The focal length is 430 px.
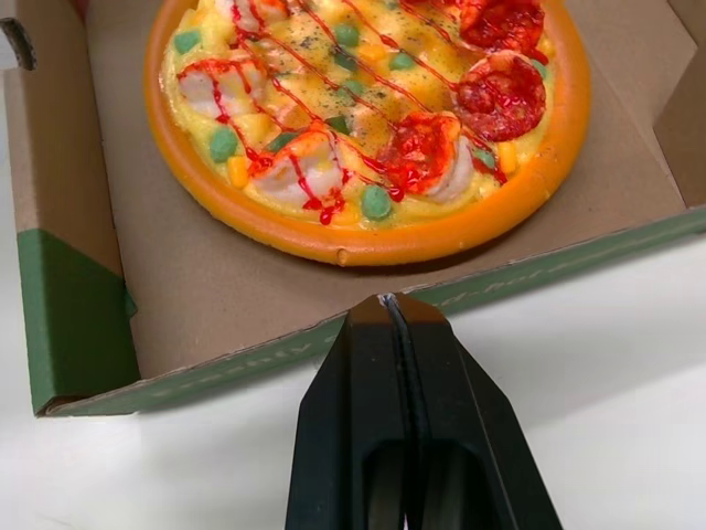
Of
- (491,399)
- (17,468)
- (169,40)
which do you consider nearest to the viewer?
(491,399)

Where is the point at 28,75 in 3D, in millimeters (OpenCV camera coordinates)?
(-107, -65, 141)

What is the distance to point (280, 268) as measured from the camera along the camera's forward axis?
0.154 metres

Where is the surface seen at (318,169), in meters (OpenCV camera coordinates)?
(-0.011, -0.033, 0.140)

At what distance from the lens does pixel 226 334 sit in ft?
0.489

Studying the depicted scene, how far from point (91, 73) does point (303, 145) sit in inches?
4.72

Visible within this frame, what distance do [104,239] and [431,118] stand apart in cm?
12.2

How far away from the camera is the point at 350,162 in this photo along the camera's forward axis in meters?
0.140

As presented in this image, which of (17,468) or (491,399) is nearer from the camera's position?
(491,399)

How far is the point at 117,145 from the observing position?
6.91 inches

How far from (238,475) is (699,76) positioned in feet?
0.702

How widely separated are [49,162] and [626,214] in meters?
0.202

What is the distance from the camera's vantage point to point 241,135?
0.481 feet

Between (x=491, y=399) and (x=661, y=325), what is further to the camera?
(x=661, y=325)

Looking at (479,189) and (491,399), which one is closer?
(491,399)

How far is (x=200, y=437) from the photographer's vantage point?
137 mm

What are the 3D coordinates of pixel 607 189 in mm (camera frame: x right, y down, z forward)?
(100, -32, 167)

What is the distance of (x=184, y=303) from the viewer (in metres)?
0.154

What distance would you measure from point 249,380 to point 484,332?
0.266ft

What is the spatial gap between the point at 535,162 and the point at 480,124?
2.3 centimetres

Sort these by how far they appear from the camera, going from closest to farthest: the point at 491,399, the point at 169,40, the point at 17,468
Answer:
the point at 491,399 < the point at 17,468 < the point at 169,40

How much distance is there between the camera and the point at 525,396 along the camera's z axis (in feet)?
0.459

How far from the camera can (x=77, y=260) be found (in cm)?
12.9
